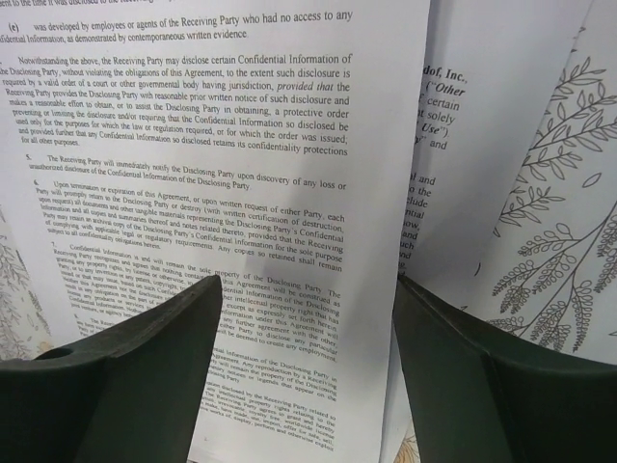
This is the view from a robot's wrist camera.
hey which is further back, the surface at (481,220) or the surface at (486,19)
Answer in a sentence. Seen from the camera, of the surface at (481,220) and the surface at (486,19) the further one is the surface at (481,220).
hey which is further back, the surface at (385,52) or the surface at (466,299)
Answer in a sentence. Seen from the camera, of the surface at (385,52) and the surface at (466,299) the further one is the surface at (466,299).
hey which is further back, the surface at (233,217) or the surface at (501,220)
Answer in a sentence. Seen from the camera, of the surface at (233,217) and the surface at (501,220) the further one is the surface at (233,217).
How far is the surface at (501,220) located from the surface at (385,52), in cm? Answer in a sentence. The direct distance between the surface at (501,220) and the surface at (385,52) works out to 6.7cm.
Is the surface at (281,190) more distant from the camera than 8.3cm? Yep.
